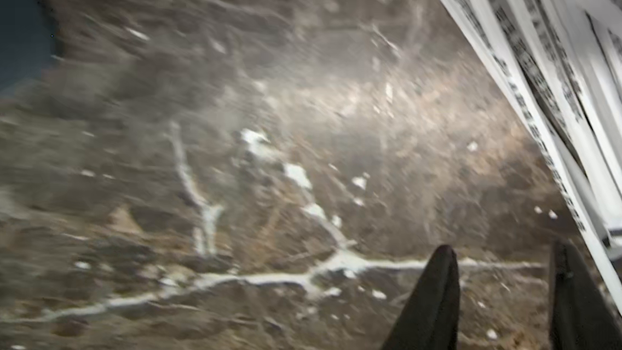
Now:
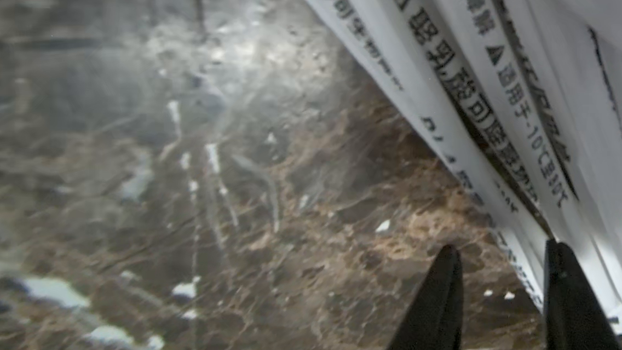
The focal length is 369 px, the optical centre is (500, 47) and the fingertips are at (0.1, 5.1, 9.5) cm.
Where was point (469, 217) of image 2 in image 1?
[525, 144]
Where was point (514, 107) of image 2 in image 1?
[548, 56]
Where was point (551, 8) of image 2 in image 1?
[563, 1]
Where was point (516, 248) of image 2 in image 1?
[559, 168]
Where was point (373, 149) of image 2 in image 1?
[470, 91]
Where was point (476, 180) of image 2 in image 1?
[533, 117]
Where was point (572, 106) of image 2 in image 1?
[580, 58]
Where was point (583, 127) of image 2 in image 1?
[589, 73]
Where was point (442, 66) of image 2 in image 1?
[509, 35]
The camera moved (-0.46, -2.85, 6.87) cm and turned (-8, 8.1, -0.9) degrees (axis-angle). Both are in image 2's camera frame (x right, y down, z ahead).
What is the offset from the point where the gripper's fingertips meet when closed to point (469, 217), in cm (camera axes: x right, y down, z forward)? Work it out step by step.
Same point in image 1: (525, 144)
Lens distortion: small
With the camera's turn undone = (525, 144) rotated by (8, -8.1, 0.9) degrees = (472, 90)
Parallax in y = 90 − 217 = -127 px
Pixels from centre = 90 − 47 = 43 px
Depth = (focal length × move down − pixels from centre × move ahead) / parallax = (369 × (-2.85) − 43 × 6.87) / (-127) = (-1051.65 − 295.41) / (-127) = -1347.06 / (-127) = 10.6 cm
Right of the camera ≈ -0.9 cm
Down from the camera ≈ 4.6 cm
Offset = (right, down, depth) − fingertips = (-0.9, 4.6, 10.6) − (0.1, 5.1, 9.5) = (-1.0, -0.5, 1.1) cm
Between the fingers? maybe
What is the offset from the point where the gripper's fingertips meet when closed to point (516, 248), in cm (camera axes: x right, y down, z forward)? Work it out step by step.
Same point in image 1: (559, 168)
Lens distortion: small
With the camera's turn undone = (559, 168) rotated by (8, -8.1, 0.9) degrees = (504, 112)
Parallax in y = 112 − 248 = -136 px
Pixels from centre = 112 − 47 = 65 px
Depth = (focal length × move down − pixels from centre × move ahead) / parallax = (369 × (-2.85) − 65 × 6.87) / (-136) = (-1051.65 − 446.55) / (-136) = -1498.2 / (-136) = 11.0 cm
Right of the camera ≈ 0.5 cm
Down from the camera ≈ 5.6 cm
Offset = (right, down, depth) − fingertips = (0.5, 5.6, 11.0) − (0.1, 5.1, 9.5) = (0.4, 0.5, 1.5) cm
Between the fingers? maybe
